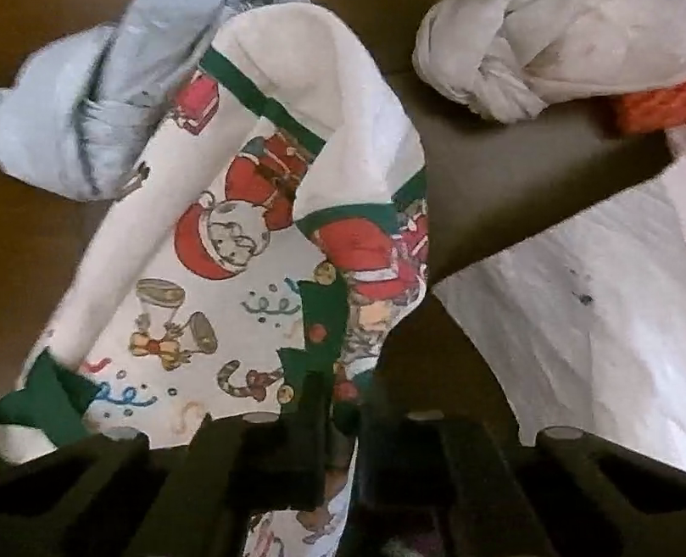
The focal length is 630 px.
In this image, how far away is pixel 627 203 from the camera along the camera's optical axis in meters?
0.158

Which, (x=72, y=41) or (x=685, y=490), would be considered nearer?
(x=685, y=490)

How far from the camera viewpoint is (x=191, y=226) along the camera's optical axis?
183 millimetres

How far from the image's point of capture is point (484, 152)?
0.202 metres

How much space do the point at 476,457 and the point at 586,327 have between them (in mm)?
94

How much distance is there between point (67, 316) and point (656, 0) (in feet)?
0.656

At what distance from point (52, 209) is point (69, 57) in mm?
58

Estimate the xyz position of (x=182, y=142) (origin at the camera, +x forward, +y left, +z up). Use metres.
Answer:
(0.172, 0.045, 0.038)

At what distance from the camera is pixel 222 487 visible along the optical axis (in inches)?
3.13

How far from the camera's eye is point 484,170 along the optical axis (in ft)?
0.667

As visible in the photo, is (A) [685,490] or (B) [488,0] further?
(B) [488,0]

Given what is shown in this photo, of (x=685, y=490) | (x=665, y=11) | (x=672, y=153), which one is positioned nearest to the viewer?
(x=685, y=490)

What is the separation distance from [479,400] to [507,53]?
0.381 ft

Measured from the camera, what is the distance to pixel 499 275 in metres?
0.176

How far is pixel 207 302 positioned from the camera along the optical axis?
0.187 m

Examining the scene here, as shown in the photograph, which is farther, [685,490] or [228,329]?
[228,329]

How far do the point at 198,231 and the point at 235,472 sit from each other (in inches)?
4.26

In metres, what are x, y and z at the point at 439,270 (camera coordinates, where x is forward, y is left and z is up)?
(0.209, -0.032, 0.003)

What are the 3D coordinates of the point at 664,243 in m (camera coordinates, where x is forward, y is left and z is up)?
(0.159, -0.088, 0.008)

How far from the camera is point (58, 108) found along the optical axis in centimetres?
16.8

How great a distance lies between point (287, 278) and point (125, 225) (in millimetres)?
50

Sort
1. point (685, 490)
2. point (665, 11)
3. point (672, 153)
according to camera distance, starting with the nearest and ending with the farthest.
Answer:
point (685, 490)
point (665, 11)
point (672, 153)

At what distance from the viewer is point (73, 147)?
0.562 feet
